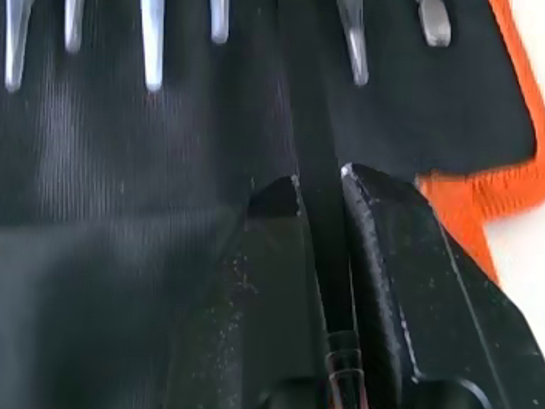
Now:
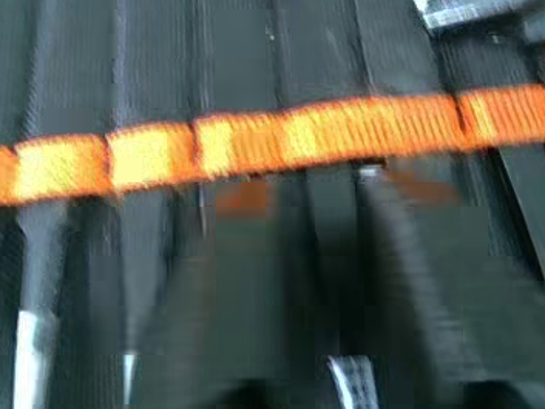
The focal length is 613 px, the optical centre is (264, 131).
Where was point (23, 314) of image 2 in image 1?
out of view
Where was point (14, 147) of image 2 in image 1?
out of view
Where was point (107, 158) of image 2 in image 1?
out of view
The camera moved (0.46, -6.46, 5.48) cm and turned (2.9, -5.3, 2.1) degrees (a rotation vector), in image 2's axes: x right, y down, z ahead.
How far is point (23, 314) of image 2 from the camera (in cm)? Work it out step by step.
Same point in image 1: out of view, so can't triangulate
Depth ≈ 10.2 cm
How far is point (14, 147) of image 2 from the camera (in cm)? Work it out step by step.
Same point in image 1: out of view, so can't triangulate
Depth ≈ 11.0 cm
